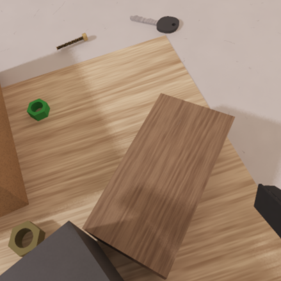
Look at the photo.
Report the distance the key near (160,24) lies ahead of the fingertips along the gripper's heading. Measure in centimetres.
approximately 18.9 centimetres
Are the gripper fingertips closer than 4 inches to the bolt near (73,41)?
no
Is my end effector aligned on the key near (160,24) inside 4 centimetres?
no
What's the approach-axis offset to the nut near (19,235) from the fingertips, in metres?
approximately 0.045 metres
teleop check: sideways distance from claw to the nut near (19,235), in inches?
left 2.6 inches
